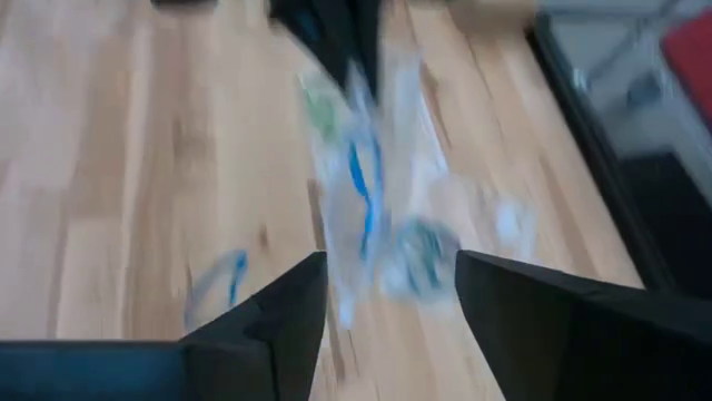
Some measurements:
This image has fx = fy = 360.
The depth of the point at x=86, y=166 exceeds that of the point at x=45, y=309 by 5 cm.
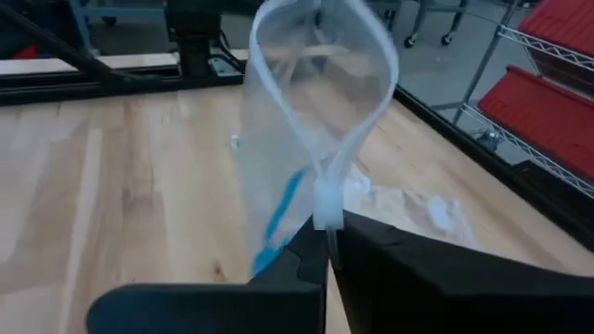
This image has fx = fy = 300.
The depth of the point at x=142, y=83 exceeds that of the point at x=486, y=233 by 16 cm.
